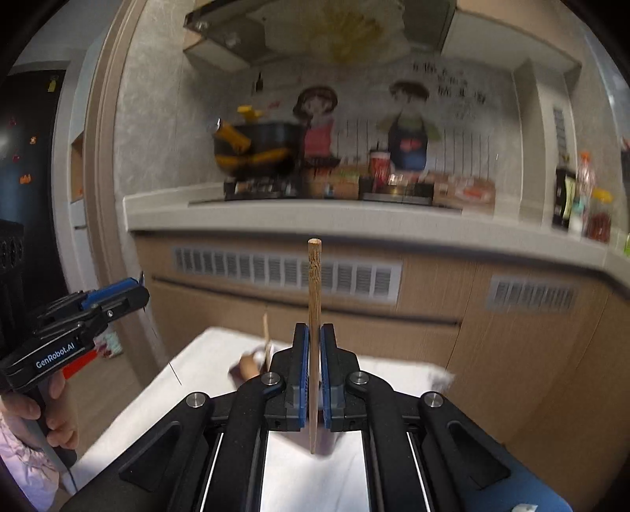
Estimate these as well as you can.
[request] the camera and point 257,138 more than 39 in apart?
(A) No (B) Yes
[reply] (A) No
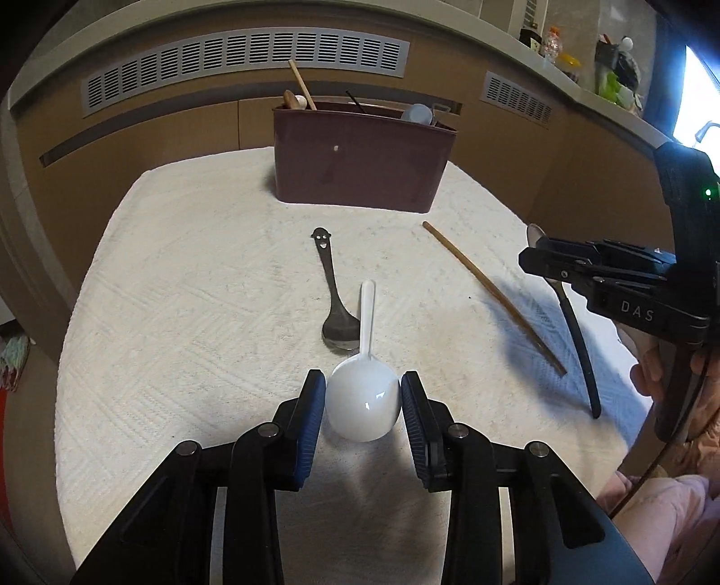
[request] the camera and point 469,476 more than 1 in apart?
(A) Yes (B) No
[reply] (A) Yes
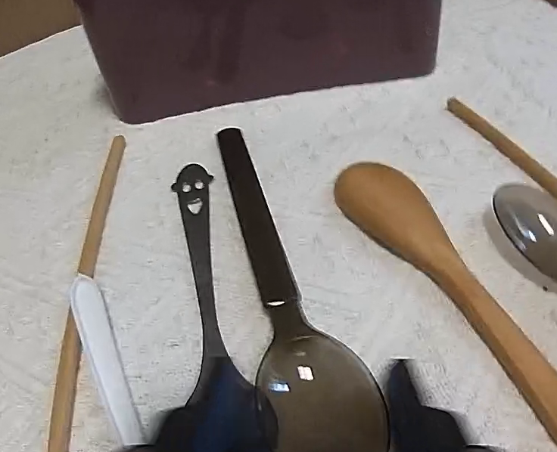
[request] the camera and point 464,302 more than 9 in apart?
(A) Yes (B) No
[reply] (B) No
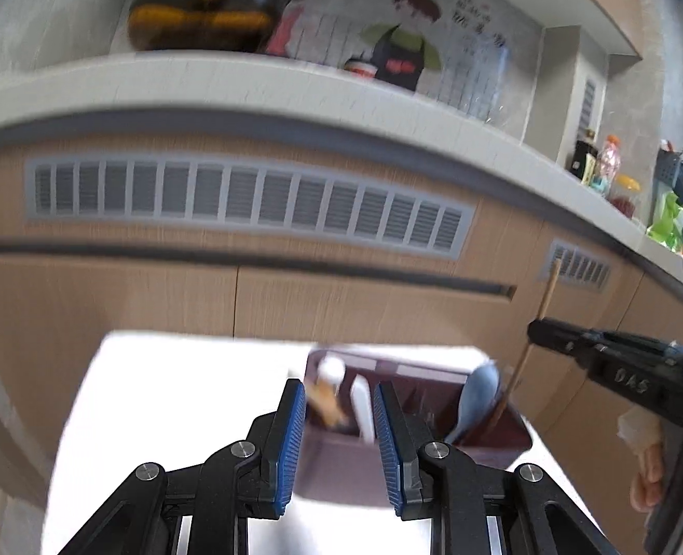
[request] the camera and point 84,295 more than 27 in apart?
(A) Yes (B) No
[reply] (B) No
